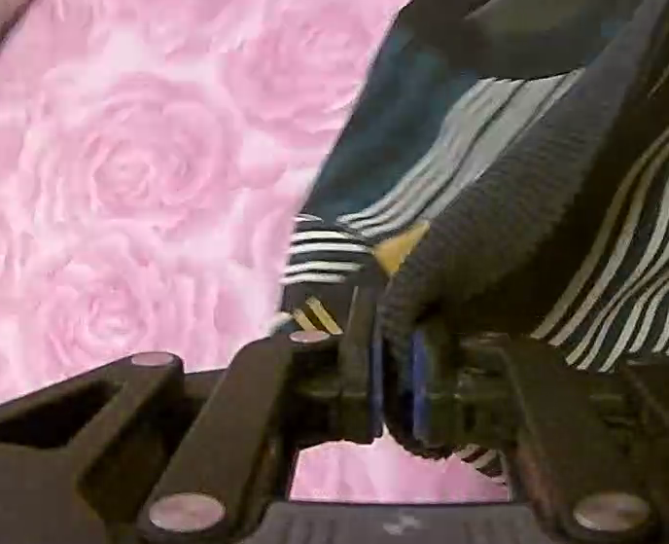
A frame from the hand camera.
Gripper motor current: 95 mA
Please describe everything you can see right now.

I see my dark gripper holding a fold of dark fabric with pale stripes and a ribbed-looking section. Beneath it is a pink surface covered with a rose print. There are also small yellow-orange details on the fabric near the gripper's jaws.

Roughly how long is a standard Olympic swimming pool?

A standard Olympic swimming pool is 50 meters long.

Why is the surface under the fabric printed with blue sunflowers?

It isn't; the surface is pink with a rose pattern.

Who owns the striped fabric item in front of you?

I can't tell from the photo.

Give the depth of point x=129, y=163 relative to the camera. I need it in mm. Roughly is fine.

410 millimetres

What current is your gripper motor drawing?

My gripper motor is drawing 95 mA.

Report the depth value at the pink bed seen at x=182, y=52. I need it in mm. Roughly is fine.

418 millimetres

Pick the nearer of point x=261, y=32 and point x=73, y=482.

Point x=73, y=482

